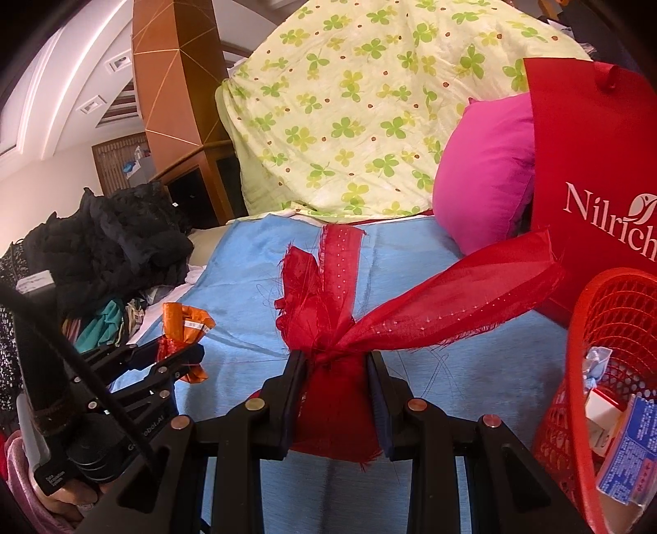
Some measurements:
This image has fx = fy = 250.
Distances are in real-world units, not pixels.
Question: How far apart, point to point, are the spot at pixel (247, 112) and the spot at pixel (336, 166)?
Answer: 51.6 cm

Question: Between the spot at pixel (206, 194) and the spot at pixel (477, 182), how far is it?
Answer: 109.1 cm

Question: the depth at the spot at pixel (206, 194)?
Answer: 100.6 cm

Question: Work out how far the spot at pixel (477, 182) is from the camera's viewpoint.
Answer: 36.0 cm

